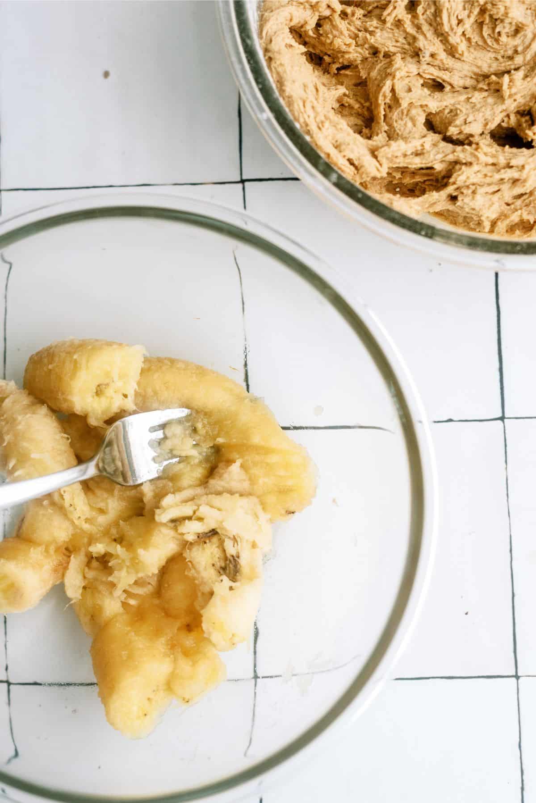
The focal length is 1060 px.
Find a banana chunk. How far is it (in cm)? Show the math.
Location: (236, 431)
Edges: (147, 357), (311, 497)
Span in pixels = √((311 − 147)² + (497 − 357)²) = 216 px
Actual span ≈ 8.0 cm
Distance = focal length × actual span ÷ span in pixels = 1060 × 8.0 ÷ 216 = 39.3 cm
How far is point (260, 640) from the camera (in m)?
0.414
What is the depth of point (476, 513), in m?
0.472
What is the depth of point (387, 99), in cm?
43.7
